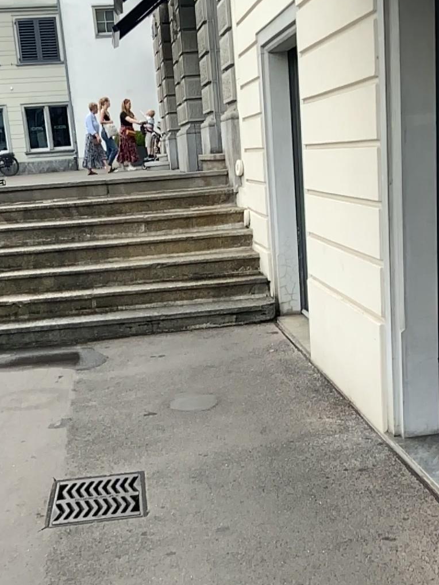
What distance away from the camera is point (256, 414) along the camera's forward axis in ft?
16.2

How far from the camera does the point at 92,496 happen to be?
12.9 feet

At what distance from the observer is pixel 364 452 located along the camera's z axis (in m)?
4.21

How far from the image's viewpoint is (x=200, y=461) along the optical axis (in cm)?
428

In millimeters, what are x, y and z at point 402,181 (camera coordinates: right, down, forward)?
(827, -499, 4188)

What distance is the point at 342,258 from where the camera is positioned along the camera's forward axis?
4.93 metres

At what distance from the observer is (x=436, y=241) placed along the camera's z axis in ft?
13.9

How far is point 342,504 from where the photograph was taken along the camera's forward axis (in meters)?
3.63

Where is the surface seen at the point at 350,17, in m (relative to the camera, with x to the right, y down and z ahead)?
(0.63, -1.31, 4.52)

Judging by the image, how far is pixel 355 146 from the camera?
4.56 m

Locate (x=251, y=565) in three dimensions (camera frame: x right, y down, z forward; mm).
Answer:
(114, 956, 3152)

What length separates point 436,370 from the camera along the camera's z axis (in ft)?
14.1
